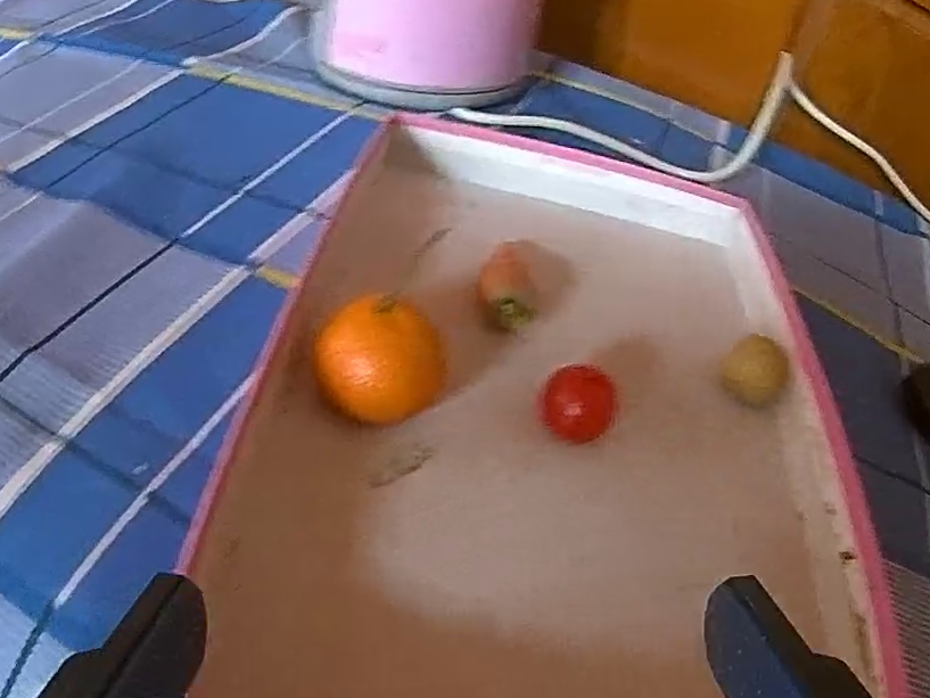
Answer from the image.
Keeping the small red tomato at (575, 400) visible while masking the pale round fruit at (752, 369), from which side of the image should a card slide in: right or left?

right

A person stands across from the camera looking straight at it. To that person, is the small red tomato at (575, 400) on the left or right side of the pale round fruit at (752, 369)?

right

